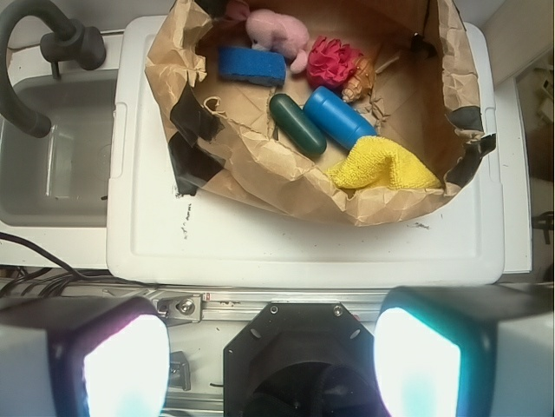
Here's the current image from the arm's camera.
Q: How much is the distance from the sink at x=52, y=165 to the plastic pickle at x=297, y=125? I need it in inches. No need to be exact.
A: 10
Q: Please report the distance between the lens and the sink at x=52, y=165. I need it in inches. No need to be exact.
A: 12
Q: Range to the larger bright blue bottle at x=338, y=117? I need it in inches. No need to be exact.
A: 10
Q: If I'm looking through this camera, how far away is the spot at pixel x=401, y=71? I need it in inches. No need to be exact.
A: 11
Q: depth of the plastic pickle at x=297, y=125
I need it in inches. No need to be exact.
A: 11
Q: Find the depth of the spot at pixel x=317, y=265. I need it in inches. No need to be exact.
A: 11
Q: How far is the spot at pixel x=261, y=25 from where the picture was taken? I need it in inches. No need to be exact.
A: 10
